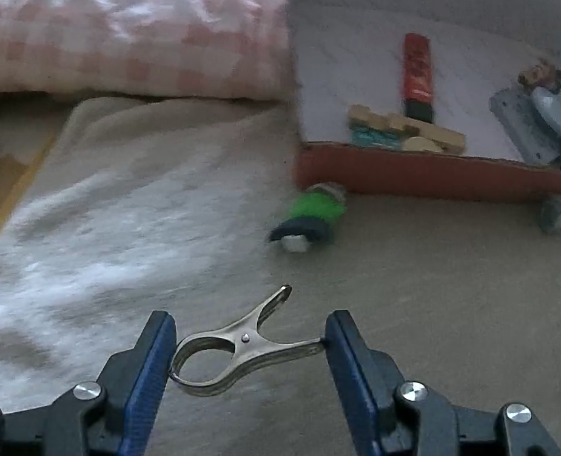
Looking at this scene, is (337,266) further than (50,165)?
No

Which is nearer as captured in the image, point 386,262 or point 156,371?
point 156,371

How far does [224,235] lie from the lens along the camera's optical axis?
7.11 inches

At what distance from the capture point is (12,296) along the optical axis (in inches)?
5.76

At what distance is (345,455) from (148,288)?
109 mm

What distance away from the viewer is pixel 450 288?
16.6 centimetres

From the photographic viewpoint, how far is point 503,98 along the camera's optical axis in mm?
229

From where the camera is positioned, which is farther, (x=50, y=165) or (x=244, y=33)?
(x=244, y=33)

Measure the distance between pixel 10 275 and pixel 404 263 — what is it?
20.1 centimetres

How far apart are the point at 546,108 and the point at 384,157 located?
16.3 cm

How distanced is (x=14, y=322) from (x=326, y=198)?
161 mm

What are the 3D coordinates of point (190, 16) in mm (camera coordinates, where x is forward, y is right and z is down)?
(228, -62, -151)

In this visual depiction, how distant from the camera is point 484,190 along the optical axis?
0.19 metres

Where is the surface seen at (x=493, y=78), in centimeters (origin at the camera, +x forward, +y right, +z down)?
(24.2, 17.0, -11.5)

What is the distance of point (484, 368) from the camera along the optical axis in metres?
0.14

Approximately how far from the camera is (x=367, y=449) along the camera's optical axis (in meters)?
0.07

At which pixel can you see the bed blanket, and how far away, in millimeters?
[131, 229], 180 millimeters

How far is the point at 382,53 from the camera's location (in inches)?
9.42
